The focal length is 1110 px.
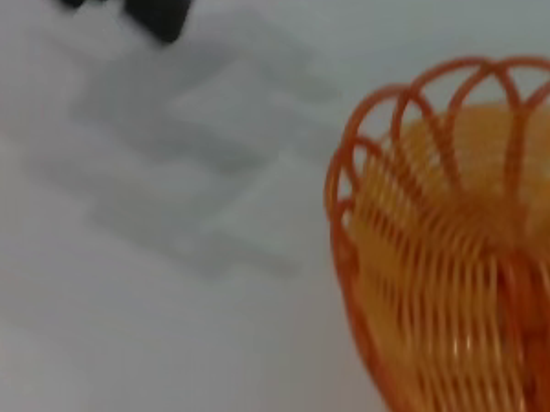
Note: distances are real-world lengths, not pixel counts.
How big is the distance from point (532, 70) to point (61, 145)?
0.183m

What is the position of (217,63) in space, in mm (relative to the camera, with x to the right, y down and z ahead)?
(-23, -57, 452)

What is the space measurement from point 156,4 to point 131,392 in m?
0.115

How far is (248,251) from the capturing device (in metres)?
0.366

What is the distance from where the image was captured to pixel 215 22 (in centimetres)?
47.5

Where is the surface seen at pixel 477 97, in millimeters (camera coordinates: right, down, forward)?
(78, -42, 425)

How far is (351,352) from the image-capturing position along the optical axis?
33.1cm

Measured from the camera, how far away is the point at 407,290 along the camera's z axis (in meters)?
0.333

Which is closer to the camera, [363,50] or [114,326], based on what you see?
[114,326]

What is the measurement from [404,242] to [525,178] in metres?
0.052

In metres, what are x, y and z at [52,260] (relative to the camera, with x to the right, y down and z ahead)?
(-0.070, 0.018, 0.368)

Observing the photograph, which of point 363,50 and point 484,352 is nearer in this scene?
point 484,352

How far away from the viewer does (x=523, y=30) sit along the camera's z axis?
0.462 m

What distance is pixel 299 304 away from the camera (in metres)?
0.347

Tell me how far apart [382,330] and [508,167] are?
88mm

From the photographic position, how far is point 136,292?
355 mm

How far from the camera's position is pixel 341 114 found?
16.63 inches

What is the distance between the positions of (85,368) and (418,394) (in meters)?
0.099

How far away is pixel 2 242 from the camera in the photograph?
1.233ft

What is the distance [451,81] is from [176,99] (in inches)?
4.21
